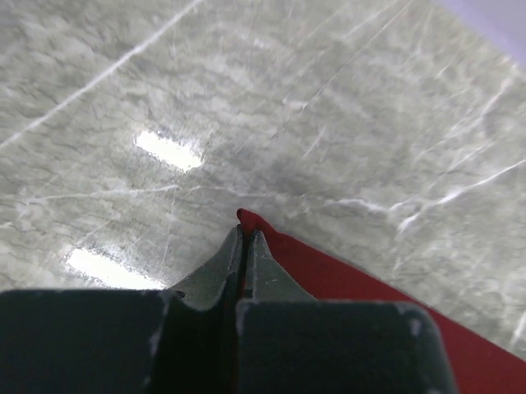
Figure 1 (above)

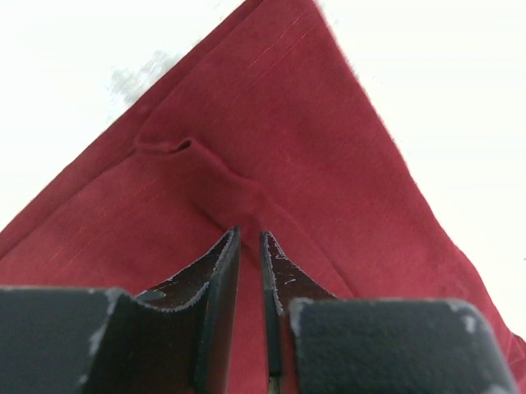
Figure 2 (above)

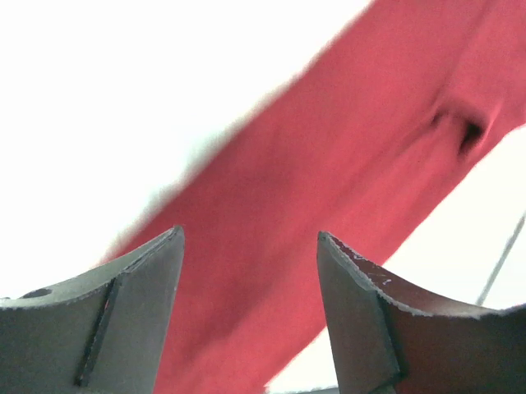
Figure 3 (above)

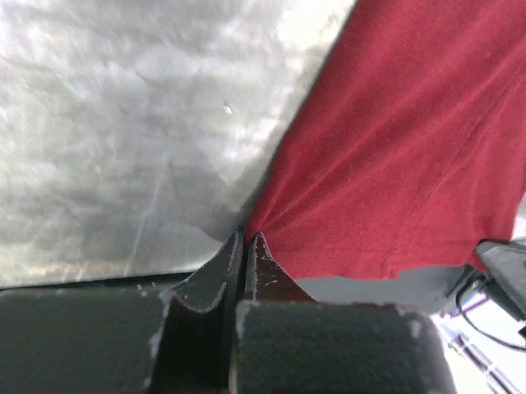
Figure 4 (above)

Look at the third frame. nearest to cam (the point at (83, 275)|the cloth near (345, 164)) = the point at (83, 275)
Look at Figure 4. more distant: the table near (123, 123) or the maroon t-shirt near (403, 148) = the maroon t-shirt
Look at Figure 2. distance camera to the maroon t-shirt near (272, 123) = 0.156 metres
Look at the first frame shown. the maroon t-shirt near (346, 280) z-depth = 0.240 metres
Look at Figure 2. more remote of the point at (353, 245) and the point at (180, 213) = the point at (353, 245)
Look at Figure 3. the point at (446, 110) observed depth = 0.308 metres
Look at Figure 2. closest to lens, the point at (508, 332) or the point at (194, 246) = the point at (194, 246)
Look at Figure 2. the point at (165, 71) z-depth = 0.134 metres
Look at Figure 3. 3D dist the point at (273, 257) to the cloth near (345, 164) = 0.100 metres
